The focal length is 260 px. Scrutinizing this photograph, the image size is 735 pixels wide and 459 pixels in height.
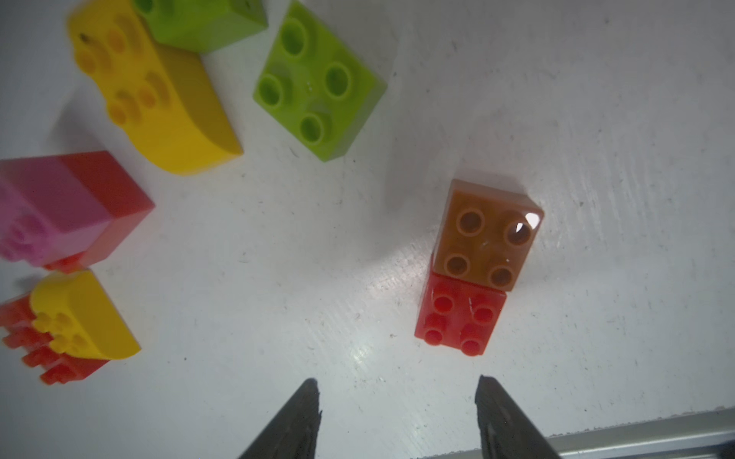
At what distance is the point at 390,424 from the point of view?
0.174 meters

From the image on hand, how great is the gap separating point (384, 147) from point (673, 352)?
0.156 m

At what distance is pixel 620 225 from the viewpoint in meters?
0.100

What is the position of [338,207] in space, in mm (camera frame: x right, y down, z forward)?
(-21, -13, 118)

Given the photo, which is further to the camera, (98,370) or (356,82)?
(98,370)

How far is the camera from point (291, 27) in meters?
0.077

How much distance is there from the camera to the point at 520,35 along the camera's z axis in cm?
8.3

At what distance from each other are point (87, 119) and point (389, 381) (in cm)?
20.1

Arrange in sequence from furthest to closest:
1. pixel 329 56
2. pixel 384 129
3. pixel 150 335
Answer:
1. pixel 150 335
2. pixel 384 129
3. pixel 329 56

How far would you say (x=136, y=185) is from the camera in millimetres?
132

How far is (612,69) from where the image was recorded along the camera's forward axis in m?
0.083

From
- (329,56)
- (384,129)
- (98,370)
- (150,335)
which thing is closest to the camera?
(329,56)

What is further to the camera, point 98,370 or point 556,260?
point 98,370

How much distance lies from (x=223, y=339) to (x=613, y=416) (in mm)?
233

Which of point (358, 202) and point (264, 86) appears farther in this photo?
point (358, 202)

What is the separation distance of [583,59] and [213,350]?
240mm

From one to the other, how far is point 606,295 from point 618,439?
92 millimetres

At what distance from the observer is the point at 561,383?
0.135 metres

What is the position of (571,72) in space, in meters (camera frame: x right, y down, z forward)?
(0.062, -0.051, 0.085)

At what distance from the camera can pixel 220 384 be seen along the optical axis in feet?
0.625

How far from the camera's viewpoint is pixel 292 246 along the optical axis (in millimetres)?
131

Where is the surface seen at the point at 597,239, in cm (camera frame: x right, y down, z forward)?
(8.6, 0.0, 10.3)

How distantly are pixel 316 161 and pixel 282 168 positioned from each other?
0.017 m
